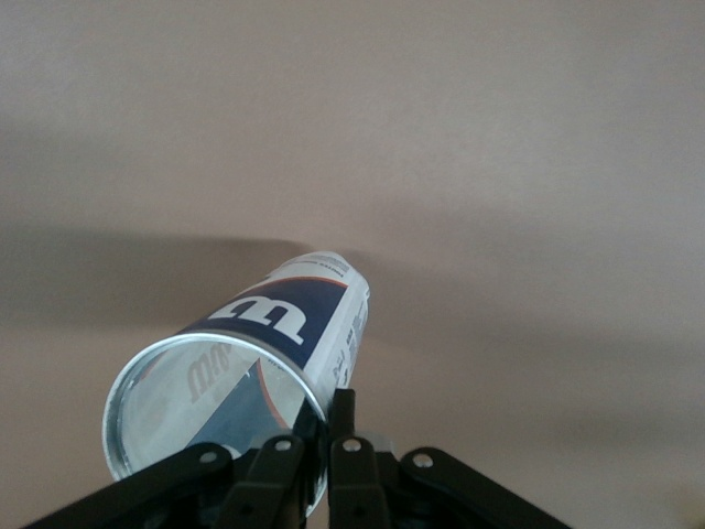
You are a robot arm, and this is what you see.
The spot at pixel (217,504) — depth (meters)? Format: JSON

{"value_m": 0.108}

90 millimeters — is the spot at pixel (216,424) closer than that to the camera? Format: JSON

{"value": false}

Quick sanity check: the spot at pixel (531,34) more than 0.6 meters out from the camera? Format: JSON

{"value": false}

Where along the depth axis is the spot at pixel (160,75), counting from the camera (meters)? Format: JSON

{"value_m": 0.304}

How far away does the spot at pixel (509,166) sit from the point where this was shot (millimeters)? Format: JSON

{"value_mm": 378}

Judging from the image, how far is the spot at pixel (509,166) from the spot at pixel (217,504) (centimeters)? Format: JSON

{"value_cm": 35.4}

